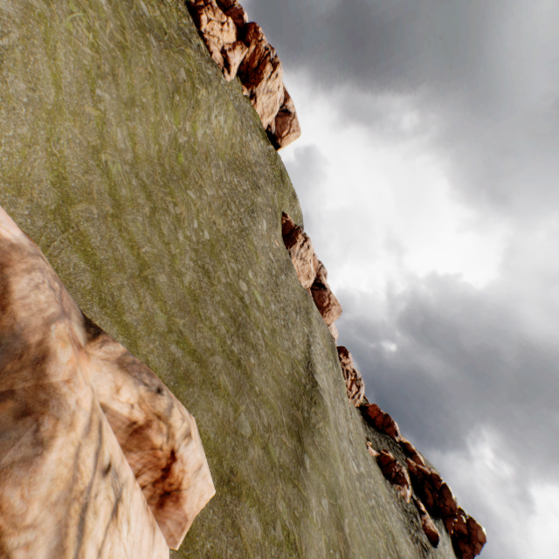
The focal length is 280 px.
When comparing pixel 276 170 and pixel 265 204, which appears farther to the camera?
pixel 276 170

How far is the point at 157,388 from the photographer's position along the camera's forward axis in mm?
7883

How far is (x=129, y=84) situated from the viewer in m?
16.5

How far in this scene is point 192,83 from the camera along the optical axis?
2584 centimetres

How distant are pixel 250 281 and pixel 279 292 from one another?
8.83 meters

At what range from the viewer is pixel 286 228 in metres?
57.1

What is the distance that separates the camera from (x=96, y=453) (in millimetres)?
5559

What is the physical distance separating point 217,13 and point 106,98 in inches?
2202

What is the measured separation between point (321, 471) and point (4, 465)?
20.4 metres

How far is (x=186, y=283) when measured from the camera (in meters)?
17.4

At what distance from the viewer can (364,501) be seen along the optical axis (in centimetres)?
2861

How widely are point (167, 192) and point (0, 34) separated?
1119 cm

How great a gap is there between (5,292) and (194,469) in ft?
22.7

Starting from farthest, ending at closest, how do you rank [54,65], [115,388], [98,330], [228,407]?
[228,407] > [54,65] > [98,330] > [115,388]

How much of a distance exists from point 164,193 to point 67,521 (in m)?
18.2

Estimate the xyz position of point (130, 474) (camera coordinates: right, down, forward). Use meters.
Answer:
(-3.73, 4.89, 7.00)

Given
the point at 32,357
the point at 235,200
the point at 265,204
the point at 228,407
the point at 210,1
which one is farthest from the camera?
the point at 210,1

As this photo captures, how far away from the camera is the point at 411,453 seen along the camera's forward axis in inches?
2160

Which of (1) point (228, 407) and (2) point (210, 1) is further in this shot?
(2) point (210, 1)

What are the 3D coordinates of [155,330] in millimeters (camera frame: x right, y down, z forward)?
(-5693, 2354, 12875)

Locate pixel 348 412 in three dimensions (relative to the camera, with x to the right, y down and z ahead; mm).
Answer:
(10142, 19703, 41344)

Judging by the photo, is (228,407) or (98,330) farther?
(228,407)

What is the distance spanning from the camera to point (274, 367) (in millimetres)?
22953
